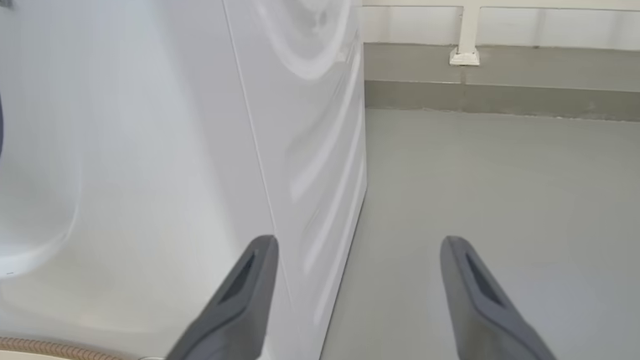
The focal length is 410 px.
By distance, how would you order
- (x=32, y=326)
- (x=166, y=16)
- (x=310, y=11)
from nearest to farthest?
(x=166, y=16), (x=310, y=11), (x=32, y=326)

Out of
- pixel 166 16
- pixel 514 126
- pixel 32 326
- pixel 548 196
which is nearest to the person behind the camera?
pixel 166 16

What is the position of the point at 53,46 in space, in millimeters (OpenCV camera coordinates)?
(-132, -66, 208)

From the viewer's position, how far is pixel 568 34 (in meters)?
0.953

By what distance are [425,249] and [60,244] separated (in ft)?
1.534

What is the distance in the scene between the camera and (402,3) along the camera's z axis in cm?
90.8

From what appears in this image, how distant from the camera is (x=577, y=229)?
608mm

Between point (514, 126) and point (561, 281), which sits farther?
point (514, 126)

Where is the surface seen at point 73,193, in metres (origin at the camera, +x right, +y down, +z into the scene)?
(-0.158, 0.009, 0.272)

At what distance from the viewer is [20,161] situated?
277 mm

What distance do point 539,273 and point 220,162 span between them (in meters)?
0.509

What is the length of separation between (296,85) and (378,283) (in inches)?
13.80

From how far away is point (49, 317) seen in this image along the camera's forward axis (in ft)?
1.246

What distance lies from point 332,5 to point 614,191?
58.9 cm

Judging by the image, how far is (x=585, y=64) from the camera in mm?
902

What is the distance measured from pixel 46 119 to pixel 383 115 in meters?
0.775

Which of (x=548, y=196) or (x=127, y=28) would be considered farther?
(x=548, y=196)

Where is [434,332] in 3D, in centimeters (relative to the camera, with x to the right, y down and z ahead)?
(14.2, 19.1, 50.2)

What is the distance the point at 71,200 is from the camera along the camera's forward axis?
277 millimetres

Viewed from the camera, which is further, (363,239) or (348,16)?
(363,239)

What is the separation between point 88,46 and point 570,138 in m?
0.865

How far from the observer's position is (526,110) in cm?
86.7

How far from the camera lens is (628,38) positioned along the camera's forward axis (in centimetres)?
92.6
